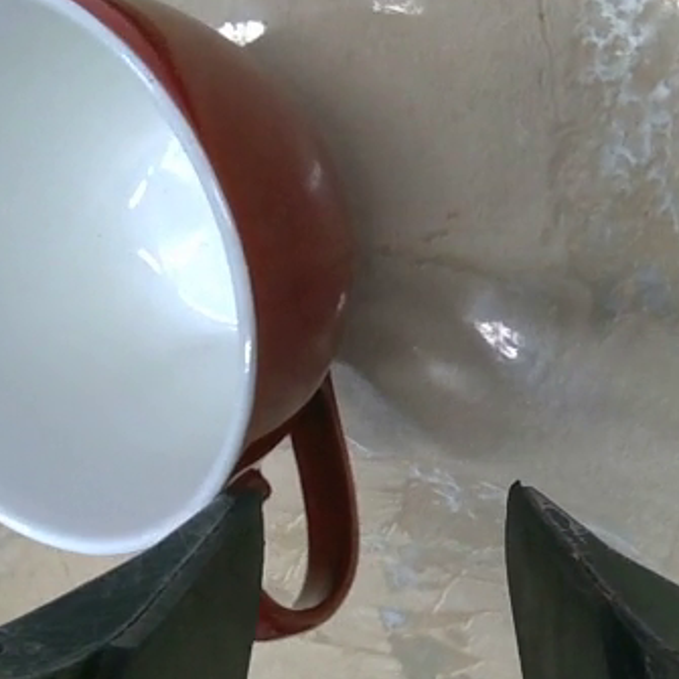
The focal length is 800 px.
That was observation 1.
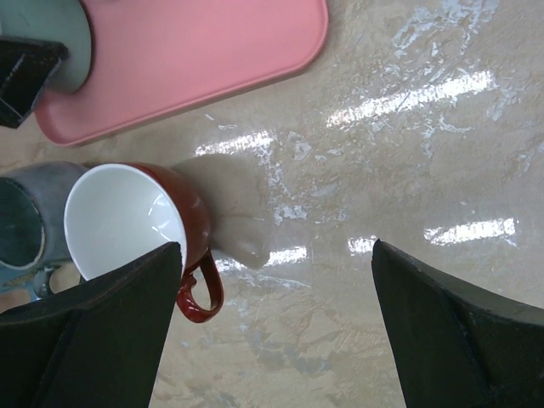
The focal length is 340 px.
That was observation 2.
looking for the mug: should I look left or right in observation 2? left
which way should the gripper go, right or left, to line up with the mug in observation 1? left
